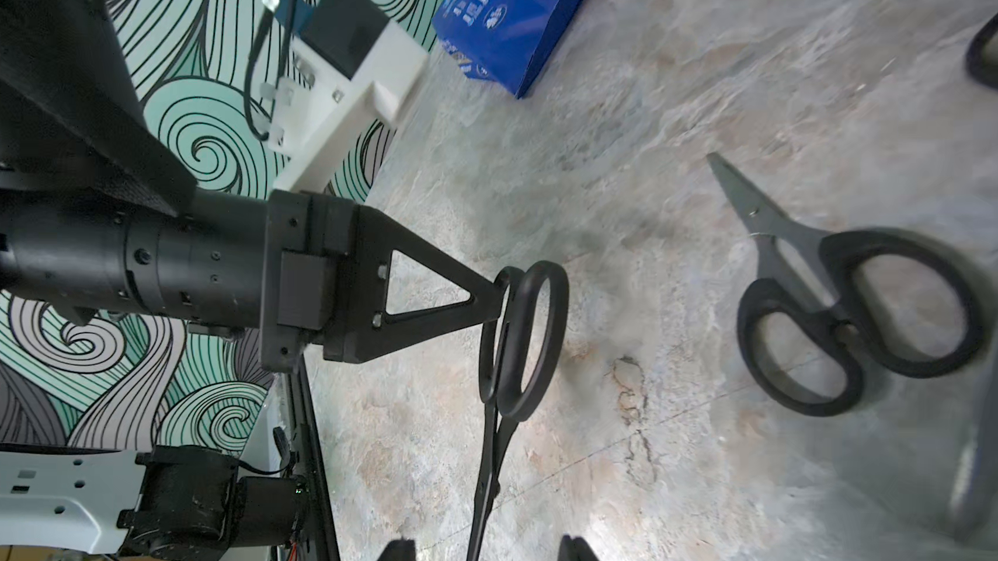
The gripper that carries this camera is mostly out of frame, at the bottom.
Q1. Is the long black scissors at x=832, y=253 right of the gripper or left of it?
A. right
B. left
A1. A

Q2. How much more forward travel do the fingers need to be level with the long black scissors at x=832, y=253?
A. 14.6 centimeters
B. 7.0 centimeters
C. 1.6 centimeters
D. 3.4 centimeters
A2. B

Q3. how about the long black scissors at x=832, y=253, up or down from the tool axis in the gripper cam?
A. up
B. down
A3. A

